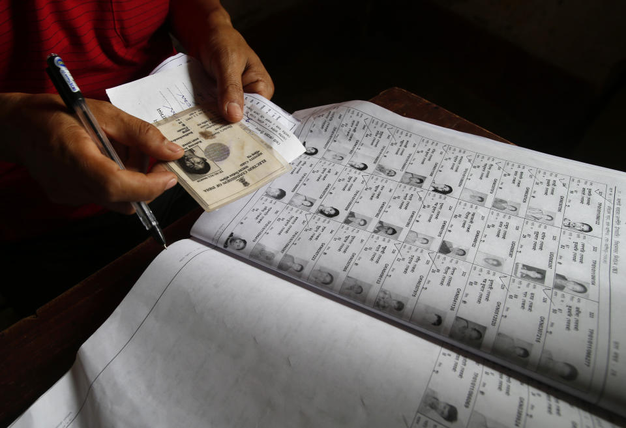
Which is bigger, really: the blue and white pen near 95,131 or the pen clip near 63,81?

The blue and white pen

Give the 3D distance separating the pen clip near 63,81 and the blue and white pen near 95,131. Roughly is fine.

Around 0.03 meters

